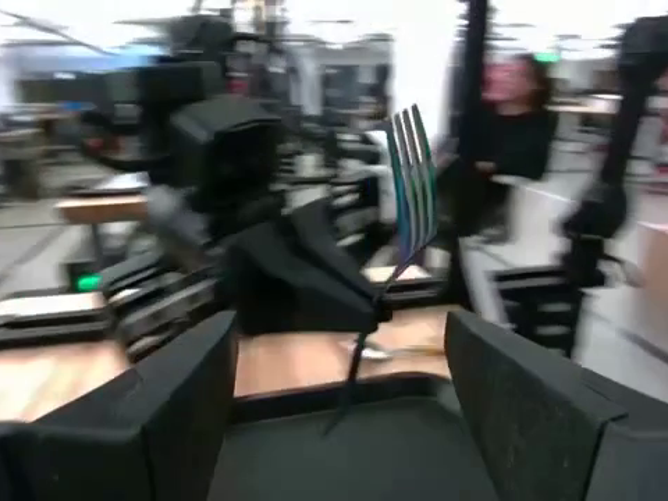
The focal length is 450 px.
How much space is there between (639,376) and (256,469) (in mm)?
2149

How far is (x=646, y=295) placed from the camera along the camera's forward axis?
2772 millimetres

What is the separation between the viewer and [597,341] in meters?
2.282

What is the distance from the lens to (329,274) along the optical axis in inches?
8.55

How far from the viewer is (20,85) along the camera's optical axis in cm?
445.9

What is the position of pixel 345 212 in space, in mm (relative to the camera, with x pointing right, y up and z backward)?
(7, 25, -293)

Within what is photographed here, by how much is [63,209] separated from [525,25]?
4717 millimetres

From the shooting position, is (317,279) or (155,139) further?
(155,139)

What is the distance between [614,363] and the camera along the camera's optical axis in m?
2.100

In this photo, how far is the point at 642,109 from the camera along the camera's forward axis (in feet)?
2.080

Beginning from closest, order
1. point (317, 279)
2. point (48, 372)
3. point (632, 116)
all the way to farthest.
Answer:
point (317, 279) → point (48, 372) → point (632, 116)

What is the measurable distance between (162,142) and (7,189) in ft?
18.465

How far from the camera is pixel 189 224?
0.860 ft

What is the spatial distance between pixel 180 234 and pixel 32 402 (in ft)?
1.274

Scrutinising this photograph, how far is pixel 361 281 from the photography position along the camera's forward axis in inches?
8.24

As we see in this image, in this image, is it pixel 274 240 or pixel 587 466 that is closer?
pixel 587 466

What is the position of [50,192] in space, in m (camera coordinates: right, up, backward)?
(-3.218, 0.658, -4.901)

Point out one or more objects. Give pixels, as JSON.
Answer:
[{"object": "fork", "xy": [407, 176]}]
